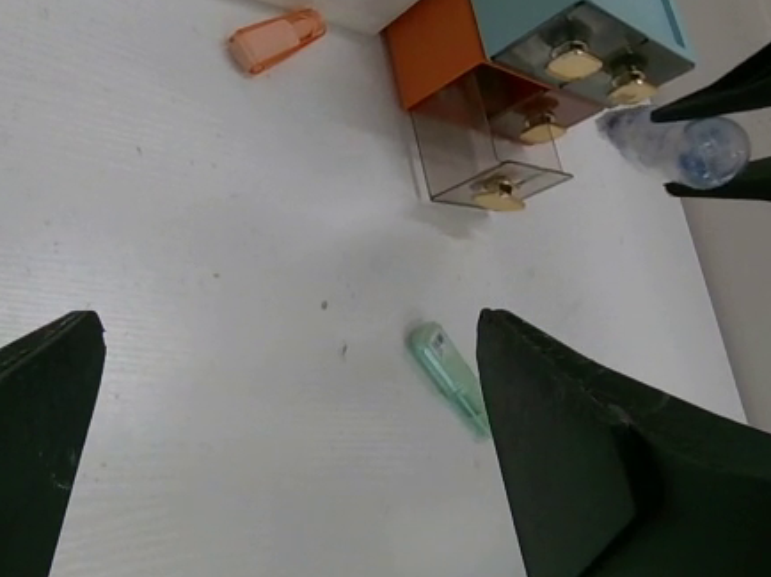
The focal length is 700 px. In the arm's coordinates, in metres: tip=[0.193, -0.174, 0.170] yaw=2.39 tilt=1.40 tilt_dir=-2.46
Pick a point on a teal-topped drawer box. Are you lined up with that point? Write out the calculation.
Teal-topped drawer box: at (574, 7)
Where the gripper would land if lowered straight down: (28, 445)
Error right in the picture ≈ 0.224 m
Error up in the picture ≈ 0.252 m
Picture right, in the arm's axes = (cos(yaw), sin(yaw)) = (cos(2.39), sin(2.39)) = (-0.731, 0.683)
Picture up, in the arm's axes = (-sin(yaw), cos(yaw)) = (-0.683, -0.731)
Move = error right · picture right + error up · picture up = 0.224 · (-0.731, 0.683) + 0.252 · (-0.683, -0.731) = (-0.336, -0.031) m
New position = tip + move = (0.193, -0.174) + (-0.336, -0.031) = (-0.143, -0.205) m
Distance to move = √((-0.336)² + (-0.031)²) = 0.337 m
Lined up (within 0.02 m)? 0.337 ≥ 0.02, so no
